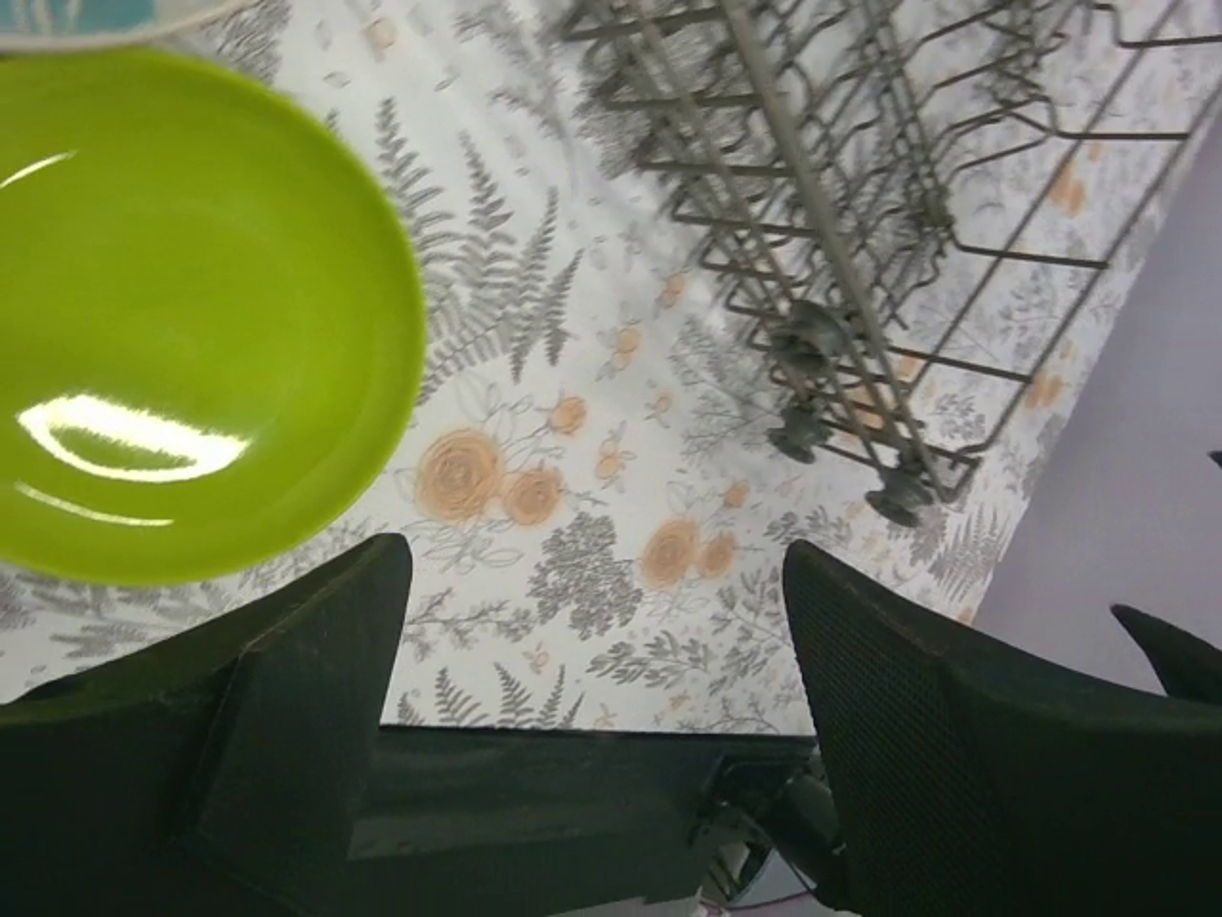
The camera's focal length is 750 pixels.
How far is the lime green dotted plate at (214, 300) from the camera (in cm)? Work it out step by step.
Real size ≈ 14.8 cm
Edges: (212, 67), (212, 574)
Size in pixels = 574 - 67 = 507 px
Distance = focal length · real size / size in pixels = 750 · 14.8 / 507 = 21.9 cm
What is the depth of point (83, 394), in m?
0.213
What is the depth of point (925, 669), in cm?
8.5
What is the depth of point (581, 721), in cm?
40.9
